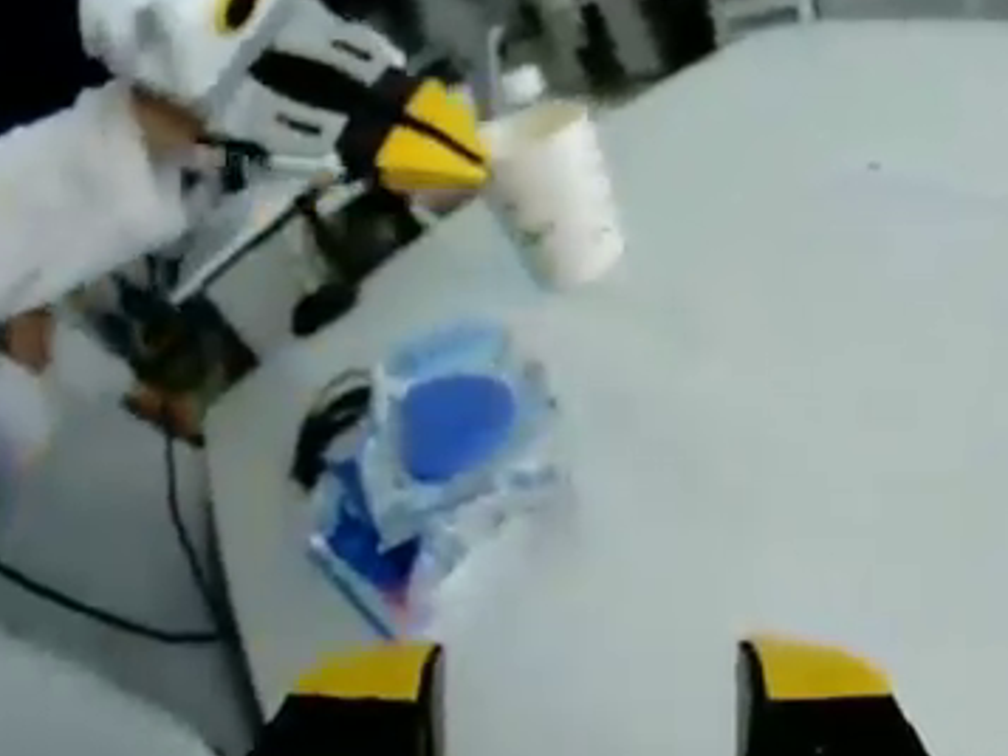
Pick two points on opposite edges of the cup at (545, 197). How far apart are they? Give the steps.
Actual size ≈ 5.6 cm
Endpoints: (496, 212), (610, 179)
Apparent size = √((610 - 496)² + (212 - 179)²) = 119 px
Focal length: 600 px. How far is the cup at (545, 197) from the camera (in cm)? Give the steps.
Distance from the camera = focal length × actual size / apparent size = 600 × 5.6 / 119 = 28.2 cm
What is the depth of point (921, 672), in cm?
16.9
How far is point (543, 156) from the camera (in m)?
0.250
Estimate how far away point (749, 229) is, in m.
0.437
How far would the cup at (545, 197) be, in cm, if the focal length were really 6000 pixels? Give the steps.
Distance from the camera = focal length × actual size / apparent size = 6000 × 5.6 / 119 = 282.4 cm
